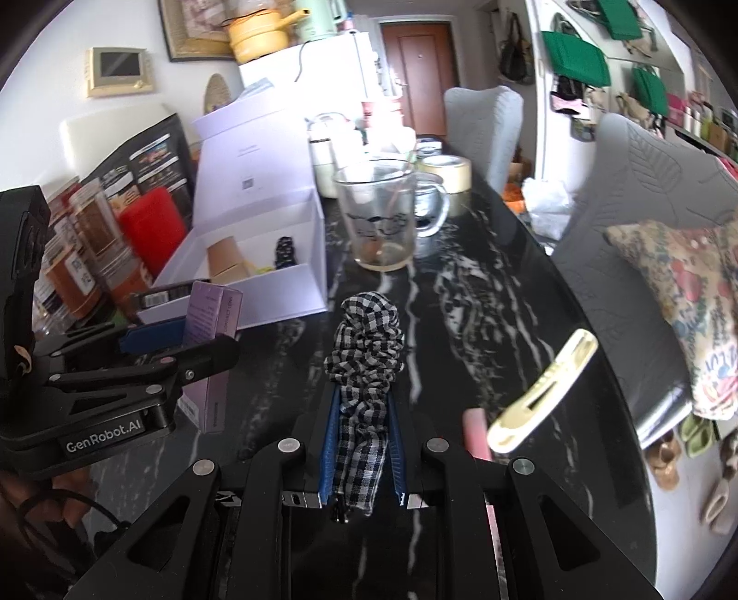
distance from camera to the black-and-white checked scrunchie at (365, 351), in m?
Approx. 0.121 m.
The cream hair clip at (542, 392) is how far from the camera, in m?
Approx. 0.162 m.
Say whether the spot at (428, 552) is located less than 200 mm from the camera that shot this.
Yes.
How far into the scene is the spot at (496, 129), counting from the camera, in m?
Approx. 0.445 m.
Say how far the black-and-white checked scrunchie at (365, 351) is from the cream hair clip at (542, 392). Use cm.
Approx. 13.4 cm.
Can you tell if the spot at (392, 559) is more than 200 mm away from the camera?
No.
